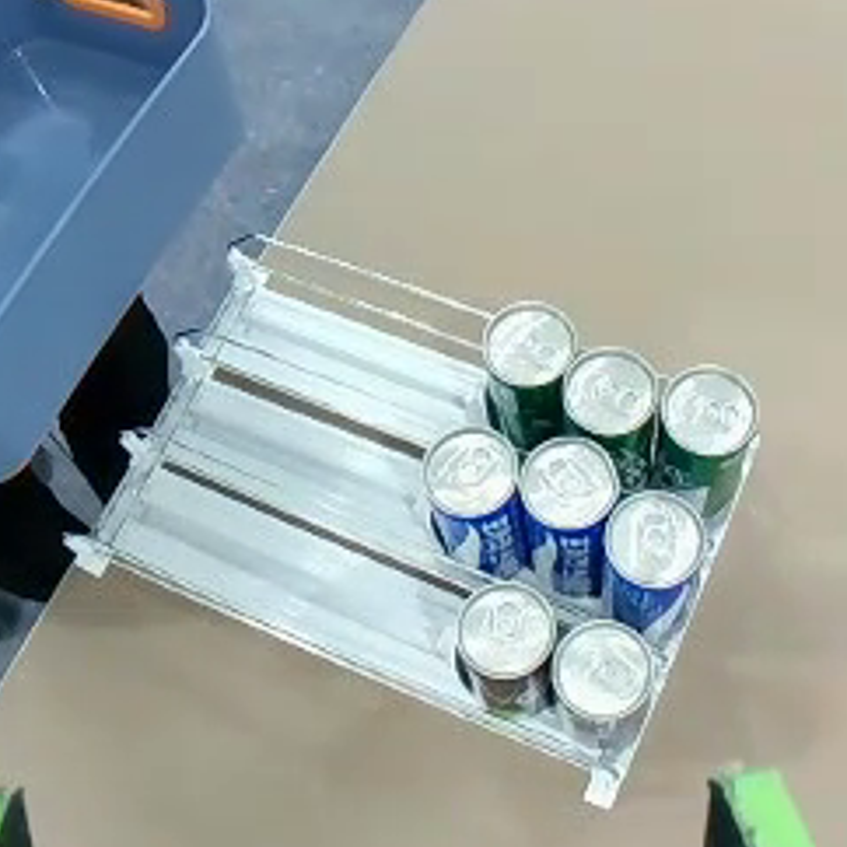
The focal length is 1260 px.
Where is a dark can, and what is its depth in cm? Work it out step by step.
Position in the image: (502, 645)
Opposite edges: (456, 649), (551, 649)
Span in pixels = 551 - 456 = 95 px
True span ≈ 4.9 cm
Distance from the camera = focal length × true span / span in pixels = 1260 × 4.9 / 95 = 65.0 cm
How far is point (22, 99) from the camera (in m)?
0.71
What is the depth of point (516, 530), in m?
0.69
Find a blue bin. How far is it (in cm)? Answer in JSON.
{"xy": [92, 103], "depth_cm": 70.4}
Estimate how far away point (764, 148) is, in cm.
87.4
